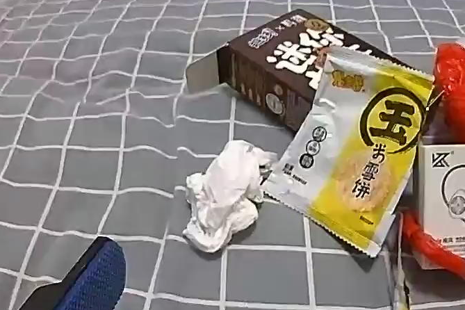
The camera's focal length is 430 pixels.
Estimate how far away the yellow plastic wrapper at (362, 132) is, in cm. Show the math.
Real size ≈ 11.1 cm
Opposite edges: (319, 224), (395, 64)
Size in the image = √((395 − 319)² + (224 − 64)²) = 177 px
Depth = focal length × real size / size in the image = 430 × 11.1 / 177 = 27.0 cm
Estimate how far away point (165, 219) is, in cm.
26.1
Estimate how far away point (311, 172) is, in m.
0.275
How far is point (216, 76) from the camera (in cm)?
34.6
